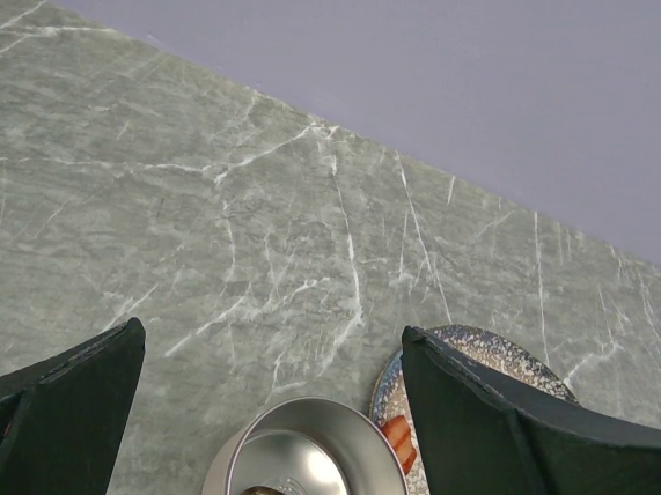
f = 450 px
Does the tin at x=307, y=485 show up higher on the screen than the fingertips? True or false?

False

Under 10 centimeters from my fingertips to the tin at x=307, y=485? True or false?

False

